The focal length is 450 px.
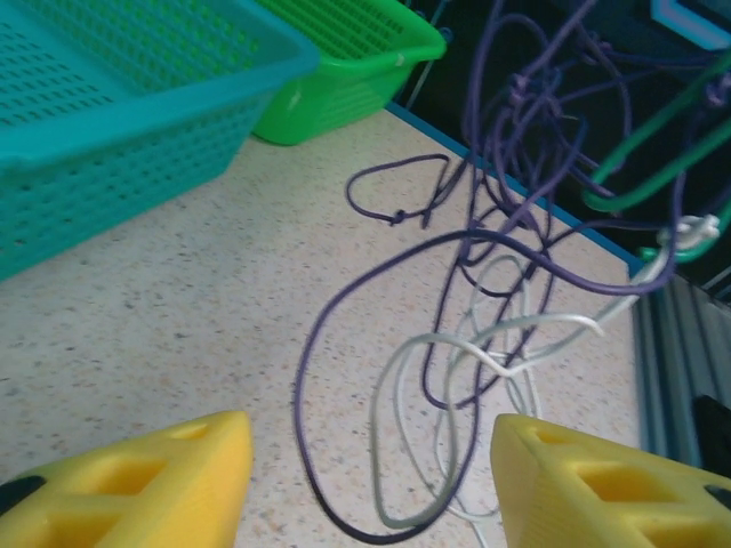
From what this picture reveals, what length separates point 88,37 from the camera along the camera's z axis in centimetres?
33.8

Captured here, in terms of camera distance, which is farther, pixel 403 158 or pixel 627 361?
pixel 403 158

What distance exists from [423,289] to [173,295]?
6.83 inches

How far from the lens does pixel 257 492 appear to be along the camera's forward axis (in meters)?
0.197

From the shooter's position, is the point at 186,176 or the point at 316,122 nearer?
the point at 186,176

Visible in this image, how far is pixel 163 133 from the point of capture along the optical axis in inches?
8.28

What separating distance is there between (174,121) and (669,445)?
38.6cm

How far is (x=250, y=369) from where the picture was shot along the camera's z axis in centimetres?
23.6

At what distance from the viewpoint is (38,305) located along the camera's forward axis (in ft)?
0.703

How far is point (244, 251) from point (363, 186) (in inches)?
5.71

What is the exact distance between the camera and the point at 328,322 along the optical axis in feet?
0.910

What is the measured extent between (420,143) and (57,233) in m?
0.379

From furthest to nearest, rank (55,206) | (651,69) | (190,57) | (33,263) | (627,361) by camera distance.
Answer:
(651,69) > (627,361) > (190,57) > (33,263) > (55,206)

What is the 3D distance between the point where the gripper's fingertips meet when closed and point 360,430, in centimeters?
15.3

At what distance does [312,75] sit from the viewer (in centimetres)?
31.4

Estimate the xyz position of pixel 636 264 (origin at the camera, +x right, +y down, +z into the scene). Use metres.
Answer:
(0.326, -0.011, 0.529)

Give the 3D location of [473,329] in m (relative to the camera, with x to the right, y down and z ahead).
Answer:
(0.078, 0.040, 0.321)

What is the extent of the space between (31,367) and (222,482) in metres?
0.169

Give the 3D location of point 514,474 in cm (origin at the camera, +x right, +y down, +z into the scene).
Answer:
(2.8, 3.7, 8.2)

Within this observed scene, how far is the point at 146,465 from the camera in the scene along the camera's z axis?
0.071 metres

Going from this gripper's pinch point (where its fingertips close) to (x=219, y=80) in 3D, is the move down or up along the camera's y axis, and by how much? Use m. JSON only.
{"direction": "up", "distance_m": 0.126}

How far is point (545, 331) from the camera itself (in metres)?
0.357

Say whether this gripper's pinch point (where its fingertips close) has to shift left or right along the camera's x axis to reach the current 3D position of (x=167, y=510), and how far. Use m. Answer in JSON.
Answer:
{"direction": "left", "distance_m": 0.028}

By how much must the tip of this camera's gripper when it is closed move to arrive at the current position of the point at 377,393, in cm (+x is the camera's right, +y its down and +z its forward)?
(0.6, 3.4, 16.1)

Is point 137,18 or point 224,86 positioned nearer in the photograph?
point 224,86

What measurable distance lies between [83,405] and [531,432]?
19.3cm

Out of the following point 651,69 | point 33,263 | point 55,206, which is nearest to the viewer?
point 55,206
